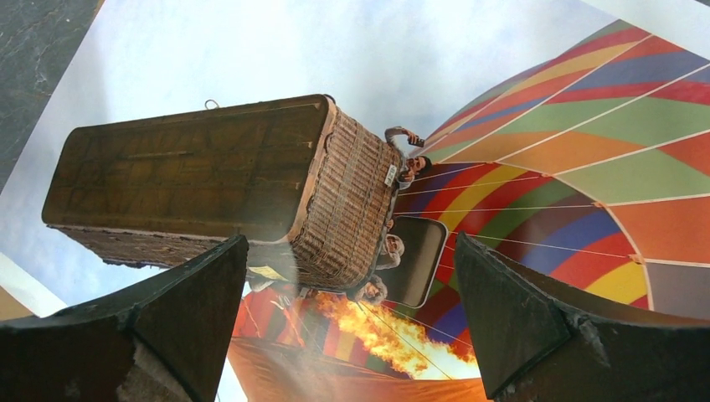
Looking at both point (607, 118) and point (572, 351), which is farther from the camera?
point (607, 118)

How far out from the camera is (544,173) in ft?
0.51

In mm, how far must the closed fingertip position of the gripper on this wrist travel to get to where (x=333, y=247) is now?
30

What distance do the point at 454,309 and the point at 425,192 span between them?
5.5 cm

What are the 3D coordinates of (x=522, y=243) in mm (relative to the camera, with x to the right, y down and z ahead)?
(74, 18, 157)

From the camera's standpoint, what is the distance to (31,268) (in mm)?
213

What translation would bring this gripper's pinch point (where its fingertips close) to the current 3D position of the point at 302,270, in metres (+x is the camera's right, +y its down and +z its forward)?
(-0.024, 0.018, 0.031)

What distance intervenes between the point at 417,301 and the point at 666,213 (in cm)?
10.8

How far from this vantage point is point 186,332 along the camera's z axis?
0.312ft

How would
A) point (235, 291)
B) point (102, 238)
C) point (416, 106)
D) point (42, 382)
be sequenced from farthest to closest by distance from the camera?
point (102, 238), point (416, 106), point (235, 291), point (42, 382)

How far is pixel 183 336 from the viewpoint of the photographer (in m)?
0.09

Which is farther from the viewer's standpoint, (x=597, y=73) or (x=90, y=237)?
(x=90, y=237)

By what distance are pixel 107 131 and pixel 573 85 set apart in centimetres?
23.9

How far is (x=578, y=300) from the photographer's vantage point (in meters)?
0.08

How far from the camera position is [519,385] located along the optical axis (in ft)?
0.30

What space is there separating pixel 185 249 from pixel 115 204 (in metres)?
0.05

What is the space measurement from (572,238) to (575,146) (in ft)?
0.13

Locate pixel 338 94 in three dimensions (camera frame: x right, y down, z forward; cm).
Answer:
(-0.7, -5.3, 17.7)

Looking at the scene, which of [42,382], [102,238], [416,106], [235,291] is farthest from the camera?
[102,238]

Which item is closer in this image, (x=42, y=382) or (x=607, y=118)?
(x=42, y=382)

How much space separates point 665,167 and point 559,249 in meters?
0.05

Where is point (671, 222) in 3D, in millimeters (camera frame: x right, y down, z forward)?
(128, 8, 145)

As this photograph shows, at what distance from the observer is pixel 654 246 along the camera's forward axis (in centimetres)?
14.6

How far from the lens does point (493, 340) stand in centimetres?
10.7

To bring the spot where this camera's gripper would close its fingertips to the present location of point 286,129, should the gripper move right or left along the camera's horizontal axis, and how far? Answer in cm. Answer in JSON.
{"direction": "left", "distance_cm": 3.2}

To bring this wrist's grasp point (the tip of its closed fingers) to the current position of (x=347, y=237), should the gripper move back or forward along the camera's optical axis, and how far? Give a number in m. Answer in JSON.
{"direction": "forward", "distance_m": 0.027}

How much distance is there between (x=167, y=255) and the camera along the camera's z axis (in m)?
0.20
